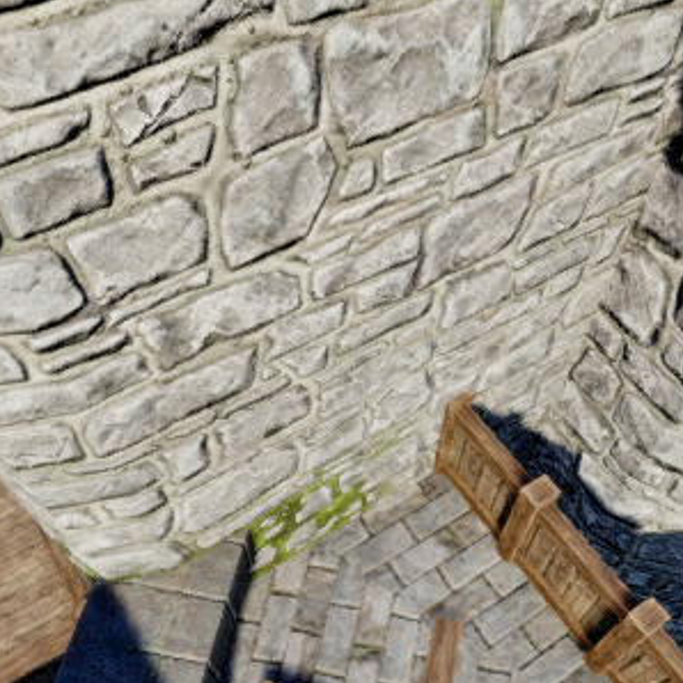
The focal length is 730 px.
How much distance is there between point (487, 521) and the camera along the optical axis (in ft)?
21.2

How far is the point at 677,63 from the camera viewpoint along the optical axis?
14.5 feet

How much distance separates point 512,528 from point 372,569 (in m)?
1.33

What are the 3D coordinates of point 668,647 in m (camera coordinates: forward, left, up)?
(4.79, -2.32, -2.18)

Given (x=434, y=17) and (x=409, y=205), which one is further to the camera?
(x=409, y=205)

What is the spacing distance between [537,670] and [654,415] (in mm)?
2440

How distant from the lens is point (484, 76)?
3.60 m

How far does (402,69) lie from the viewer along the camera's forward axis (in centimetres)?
329

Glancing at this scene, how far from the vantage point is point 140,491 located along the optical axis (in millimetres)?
4361

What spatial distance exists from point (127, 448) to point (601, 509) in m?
5.54

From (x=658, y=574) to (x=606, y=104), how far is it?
19.4 feet

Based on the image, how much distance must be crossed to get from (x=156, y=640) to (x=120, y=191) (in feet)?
11.1

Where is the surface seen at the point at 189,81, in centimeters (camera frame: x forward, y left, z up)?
(278, 52, 89)

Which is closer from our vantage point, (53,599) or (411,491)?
(411,491)

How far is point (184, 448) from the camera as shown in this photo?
4304mm

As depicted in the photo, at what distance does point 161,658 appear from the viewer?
16.1 feet

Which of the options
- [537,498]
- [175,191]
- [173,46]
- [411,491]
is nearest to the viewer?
[173,46]

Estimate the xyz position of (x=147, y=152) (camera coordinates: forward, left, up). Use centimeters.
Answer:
(287, 69, 67)

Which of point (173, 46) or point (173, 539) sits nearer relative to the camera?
point (173, 46)

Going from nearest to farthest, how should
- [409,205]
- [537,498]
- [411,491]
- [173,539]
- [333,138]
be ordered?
[333,138] → [409,205] → [173,539] → [537,498] → [411,491]

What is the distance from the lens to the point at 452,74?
3.47 metres

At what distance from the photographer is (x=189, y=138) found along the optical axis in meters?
2.93

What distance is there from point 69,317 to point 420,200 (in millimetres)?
1843
